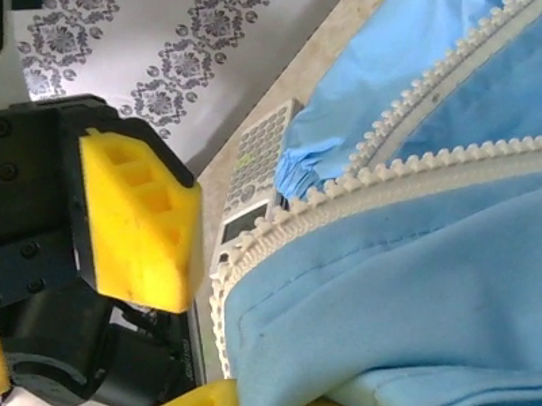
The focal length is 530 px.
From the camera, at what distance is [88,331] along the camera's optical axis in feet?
1.251

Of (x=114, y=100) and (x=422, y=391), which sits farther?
(x=114, y=100)

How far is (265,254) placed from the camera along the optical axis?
0.293ft

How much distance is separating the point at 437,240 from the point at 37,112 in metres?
0.143

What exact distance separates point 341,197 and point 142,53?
0.578 metres

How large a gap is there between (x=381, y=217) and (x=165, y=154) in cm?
10.1

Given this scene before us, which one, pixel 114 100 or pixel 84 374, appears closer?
pixel 84 374

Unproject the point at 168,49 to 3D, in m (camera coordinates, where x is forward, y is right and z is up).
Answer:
(0.624, -0.122, 0.182)

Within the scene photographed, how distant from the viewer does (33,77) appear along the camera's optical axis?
23.74 inches

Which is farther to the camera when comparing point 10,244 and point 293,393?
point 10,244

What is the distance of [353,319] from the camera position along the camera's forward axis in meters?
0.076

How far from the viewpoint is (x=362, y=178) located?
94 mm

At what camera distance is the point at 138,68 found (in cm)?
62.7

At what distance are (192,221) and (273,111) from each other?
0.375 meters

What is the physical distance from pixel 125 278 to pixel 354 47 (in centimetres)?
29.7

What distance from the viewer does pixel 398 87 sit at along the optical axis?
0.375 meters

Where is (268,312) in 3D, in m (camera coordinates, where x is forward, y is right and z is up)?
(0.084, -0.001, -0.017)

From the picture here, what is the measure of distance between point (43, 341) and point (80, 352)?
1.07 inches

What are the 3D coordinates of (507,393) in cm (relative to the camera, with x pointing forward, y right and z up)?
(6.7, 2.9, -2.4)

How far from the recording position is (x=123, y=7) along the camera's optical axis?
0.588 m

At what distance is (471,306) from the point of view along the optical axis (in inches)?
3.23

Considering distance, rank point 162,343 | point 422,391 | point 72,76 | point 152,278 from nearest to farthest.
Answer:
point 422,391 → point 152,278 → point 162,343 → point 72,76

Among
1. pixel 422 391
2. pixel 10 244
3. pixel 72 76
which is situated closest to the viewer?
pixel 422 391
